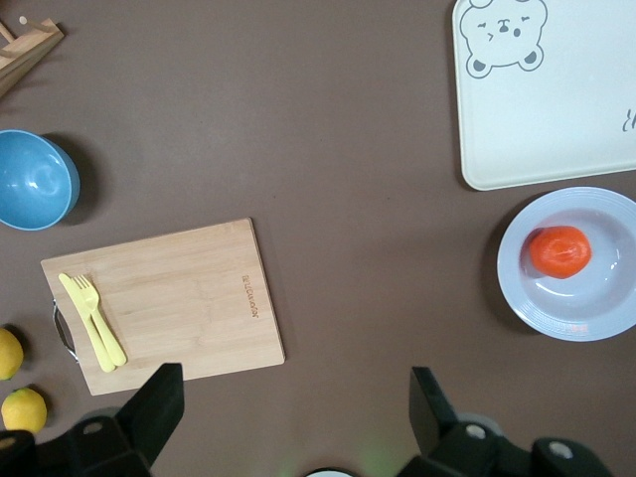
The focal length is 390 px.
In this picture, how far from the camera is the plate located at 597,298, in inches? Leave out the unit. 23.1
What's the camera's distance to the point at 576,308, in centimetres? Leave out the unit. 58.9
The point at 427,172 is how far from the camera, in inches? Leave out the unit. 22.0
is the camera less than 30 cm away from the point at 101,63 No.
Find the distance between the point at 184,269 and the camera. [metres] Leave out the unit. 0.581
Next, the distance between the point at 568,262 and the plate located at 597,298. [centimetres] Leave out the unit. 11.4
